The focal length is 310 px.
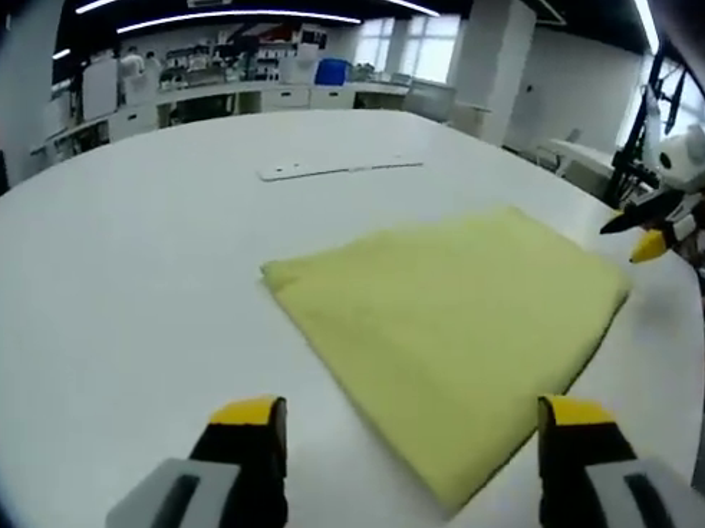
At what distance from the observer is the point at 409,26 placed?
15.557 feet

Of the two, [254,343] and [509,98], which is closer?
[254,343]

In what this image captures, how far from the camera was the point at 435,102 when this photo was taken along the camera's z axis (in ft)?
7.84

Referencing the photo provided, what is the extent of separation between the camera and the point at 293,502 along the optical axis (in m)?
0.11

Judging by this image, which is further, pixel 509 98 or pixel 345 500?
pixel 509 98

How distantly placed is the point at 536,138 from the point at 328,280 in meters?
5.07

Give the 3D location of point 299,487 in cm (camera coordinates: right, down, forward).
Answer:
(-3.2, 10.8, 11.8)

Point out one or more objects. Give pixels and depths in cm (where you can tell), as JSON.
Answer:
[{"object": "white desk", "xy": [108, 267]}, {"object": "yellow garment", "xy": [445, 332], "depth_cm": 20.7}, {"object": "long thin white strip", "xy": [338, 167], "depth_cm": 47.5}]

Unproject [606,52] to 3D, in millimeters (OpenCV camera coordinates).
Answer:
(3440, -3230, 2362)

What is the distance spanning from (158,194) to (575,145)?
274.9 cm

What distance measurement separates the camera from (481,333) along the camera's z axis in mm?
207

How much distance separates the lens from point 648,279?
0.982ft

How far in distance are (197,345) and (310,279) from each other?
4.12 inches

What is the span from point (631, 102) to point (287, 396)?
4970 mm

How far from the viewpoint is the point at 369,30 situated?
5529 mm

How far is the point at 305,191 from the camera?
0.39m

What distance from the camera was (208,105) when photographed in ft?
8.37

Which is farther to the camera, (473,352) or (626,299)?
(626,299)
